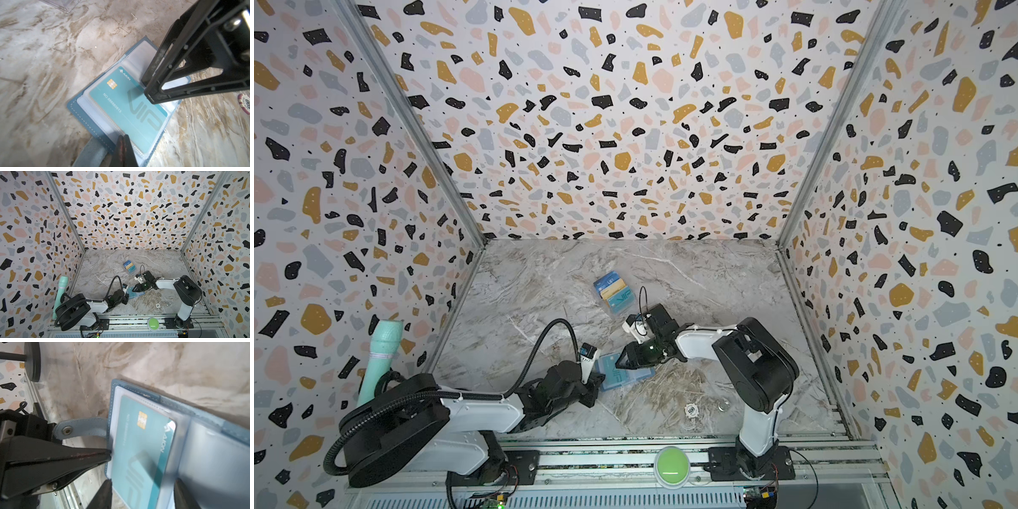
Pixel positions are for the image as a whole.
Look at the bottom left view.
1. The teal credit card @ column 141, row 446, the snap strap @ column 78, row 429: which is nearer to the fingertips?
The closer one is the teal credit card.
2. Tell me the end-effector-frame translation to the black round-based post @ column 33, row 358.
Go 10.1 inches to the left, 0.9 inches up and 11.6 inches forward.
